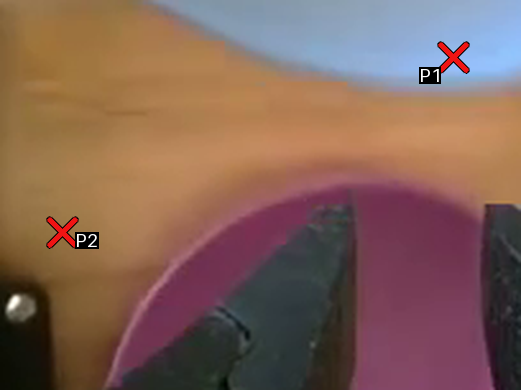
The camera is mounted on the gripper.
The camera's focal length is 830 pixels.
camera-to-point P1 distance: 17.2cm
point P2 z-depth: 33.9cm
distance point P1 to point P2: 20.9cm
